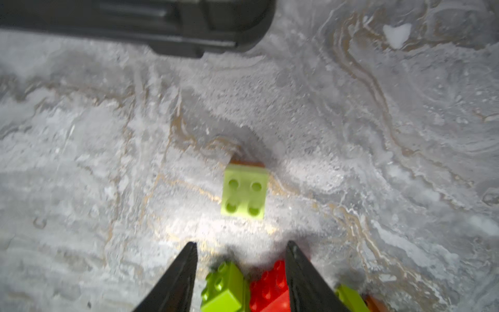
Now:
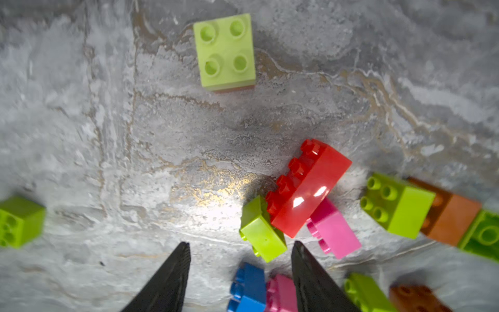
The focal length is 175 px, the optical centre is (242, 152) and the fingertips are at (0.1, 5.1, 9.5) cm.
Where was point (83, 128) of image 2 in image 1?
[105, 189]
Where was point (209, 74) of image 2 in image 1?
[228, 211]
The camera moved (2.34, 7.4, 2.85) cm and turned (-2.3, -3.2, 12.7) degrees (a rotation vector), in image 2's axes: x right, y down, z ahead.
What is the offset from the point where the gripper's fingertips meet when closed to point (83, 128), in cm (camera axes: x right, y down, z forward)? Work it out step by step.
In image 1: (105, 189)
Lens distortion: small
Without the rotation = (105, 189) rotated by (2.3, 3.2, -12.7) degrees = (131, 207)
Shift in y = 207 - 128 = 79 px
Pixels from centre = 207 - 152 = 55 px
Depth = (focal length · move down - pixels from centre · move ahead) / shift = (175 · 7.4 - 55 · 2.85) / 79 = (1295 - 156.75) / 79 = 1138.25 / 79 = 14.4 cm
Right of the camera = (x - centre x) · depth / focal length = (83 - 242) · 14.4 / 175 = -13.1 cm
Down from the camera = (y - centre y) · depth / focal length = (128 - 152) · 14.4 / 175 = -2.0 cm
Offset = (right, down, depth) - fingertips = (-13.1, -2.0, 14.4) - (0.1, 5.1, 9.5) = (-13.2, -7.1, 4.9) cm
Between the fingers? no
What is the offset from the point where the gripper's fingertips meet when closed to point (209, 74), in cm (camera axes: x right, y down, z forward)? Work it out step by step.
In image 1: (228, 211)
Lens distortion: small
Without the rotation = (228, 211) rotated by (2.3, 3.2, -12.7) degrees = (250, 204)
Shift in y = 204 - 74 = 130 px
Pixels from centre = 204 - 152 = 52 px
Depth = (focal length · move down - pixels from centre · move ahead) / shift = (175 · 7.4 - 52 · 2.85) / 130 = (1295 - 148.2) / 130 = 1146.8 / 130 = 8.8 cm
Right of the camera ≈ -1.6 cm
Down from the camera ≈ -3.7 cm
Offset = (right, down, depth) - fingertips = (-1.6, -3.7, 8.8) - (0.1, 5.1, 9.5) = (-1.7, -8.8, -0.7) cm
Between the fingers? no
